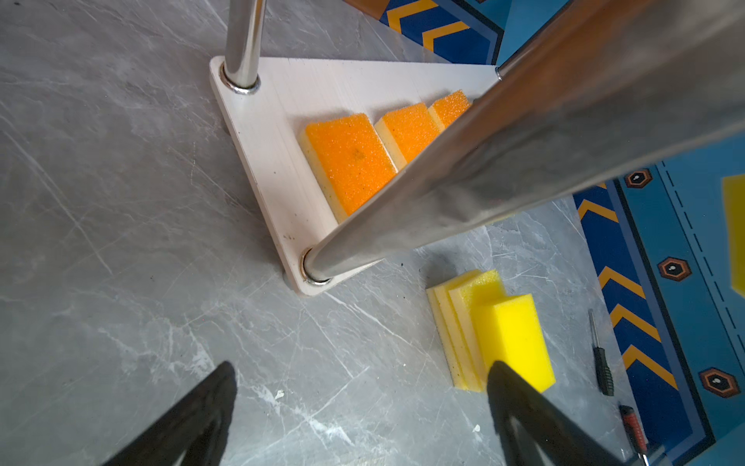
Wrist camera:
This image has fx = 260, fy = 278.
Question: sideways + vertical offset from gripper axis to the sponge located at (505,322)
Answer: Right by 14 cm / down by 11 cm.

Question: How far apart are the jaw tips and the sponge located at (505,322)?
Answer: About 22 cm.

